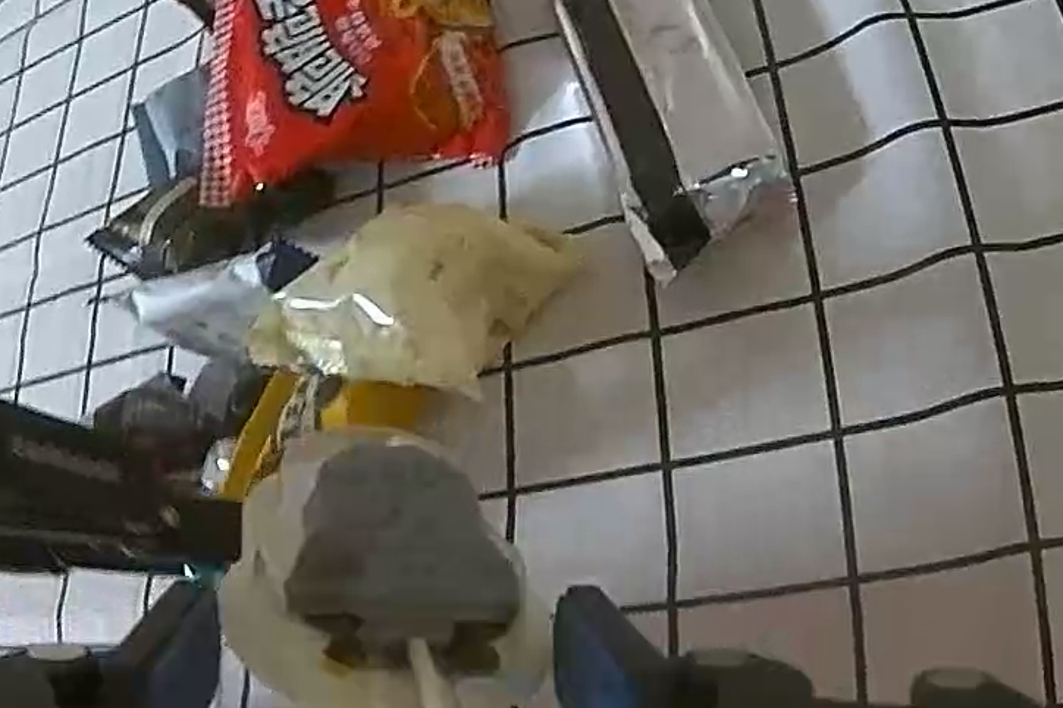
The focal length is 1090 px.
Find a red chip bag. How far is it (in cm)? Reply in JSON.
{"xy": [351, 53], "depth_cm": 34.9}
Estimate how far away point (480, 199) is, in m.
0.35
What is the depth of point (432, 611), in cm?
13.4
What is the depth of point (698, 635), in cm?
26.0
